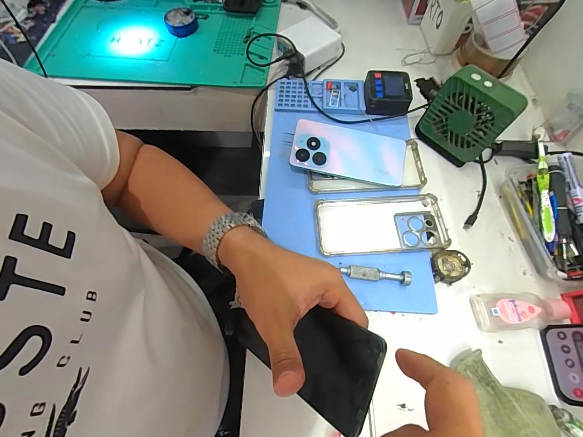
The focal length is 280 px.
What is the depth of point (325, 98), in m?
0.468
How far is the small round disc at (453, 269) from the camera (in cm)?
35.3
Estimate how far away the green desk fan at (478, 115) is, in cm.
39.2
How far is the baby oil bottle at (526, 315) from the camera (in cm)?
33.1
